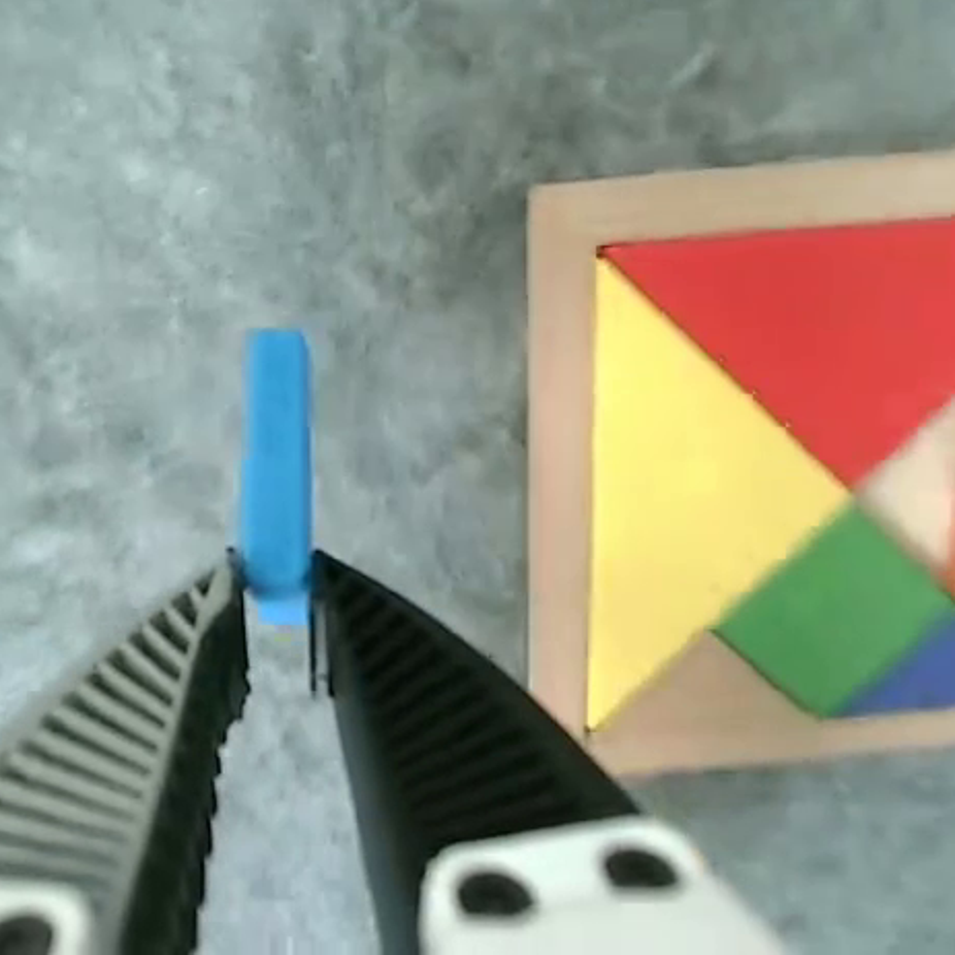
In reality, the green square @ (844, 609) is 4 centimetres wide.
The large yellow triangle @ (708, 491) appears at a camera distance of 17 centimetres.
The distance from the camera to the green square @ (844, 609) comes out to 18 centimetres.
